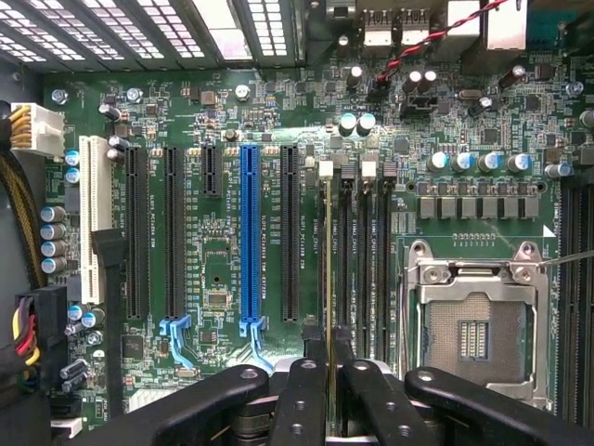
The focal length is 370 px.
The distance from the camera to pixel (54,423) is 0.20 meters.
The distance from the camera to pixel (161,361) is 0.20 meters.
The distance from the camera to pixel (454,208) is 0.18 meters.
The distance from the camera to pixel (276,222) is 0.20 meters.
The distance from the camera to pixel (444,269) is 0.19 meters.
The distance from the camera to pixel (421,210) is 0.19 meters.
